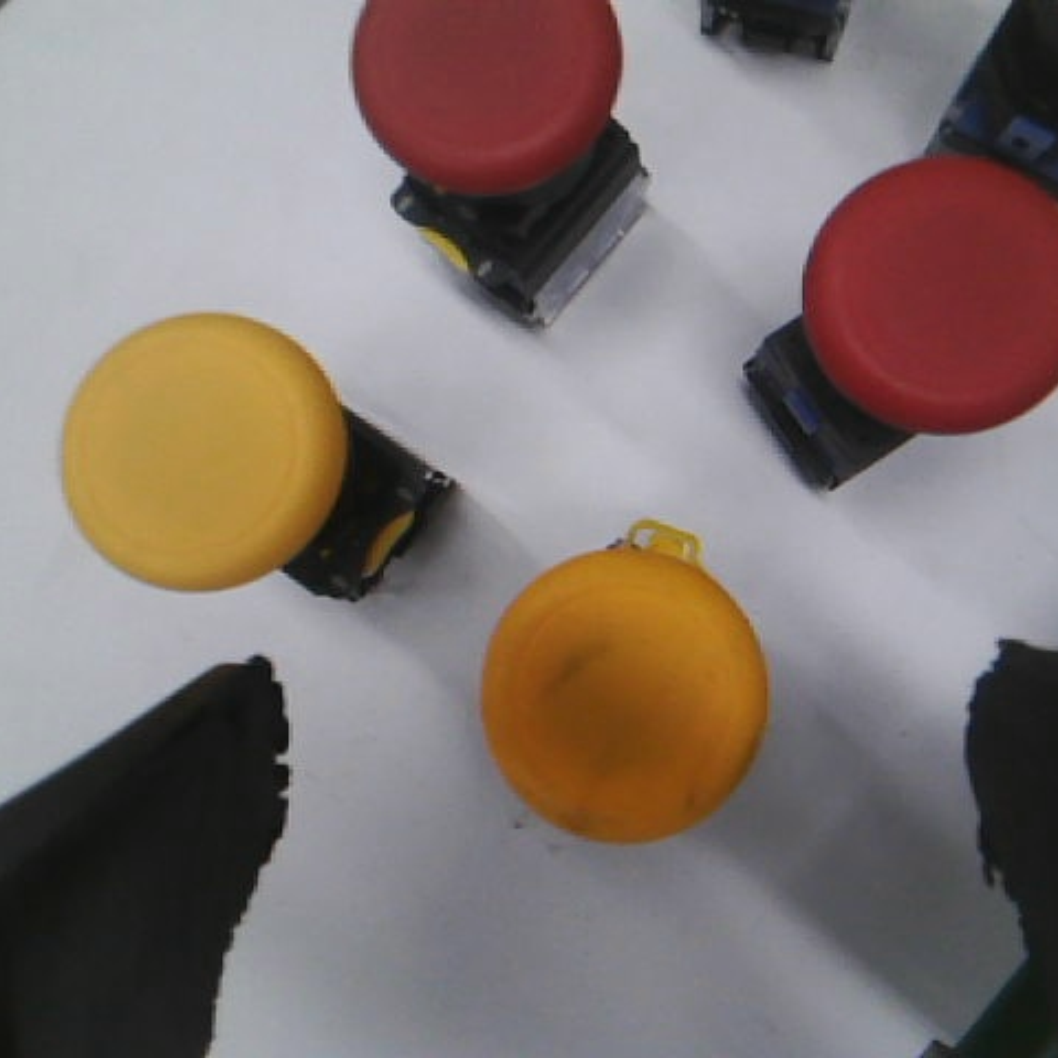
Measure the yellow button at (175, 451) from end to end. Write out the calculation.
True size ≈ 3.7 cm
Edges: (65, 451), (347, 451)
Size in the image = 347 - 65 = 282 px
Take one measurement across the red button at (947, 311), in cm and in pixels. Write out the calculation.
True size ≈ 3.7 cm
Edges: (947, 157), (947, 430)
Size in the image = 430 - 157 = 273 px
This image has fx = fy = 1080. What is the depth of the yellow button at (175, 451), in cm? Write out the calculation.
Distance from the camera = focal length · true size / size in the image = 1080 · 3.7 / 282 = 14.2 cm
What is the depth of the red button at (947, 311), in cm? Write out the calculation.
Distance from the camera = focal length · true size / size in the image = 1080 · 3.7 / 273 = 14.6 cm
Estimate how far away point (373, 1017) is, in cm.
20.8
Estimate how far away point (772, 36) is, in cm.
22.0
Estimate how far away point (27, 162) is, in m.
0.230
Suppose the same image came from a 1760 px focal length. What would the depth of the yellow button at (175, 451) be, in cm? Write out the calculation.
Distance from the camera = focal length · true size / size in the image = 1760 · 3.7 / 282 = 23.1 cm
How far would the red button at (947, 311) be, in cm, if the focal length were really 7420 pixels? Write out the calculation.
Distance from the camera = focal length · true size / size in the image = 7420 · 3.7 / 273 = 100.6 cm
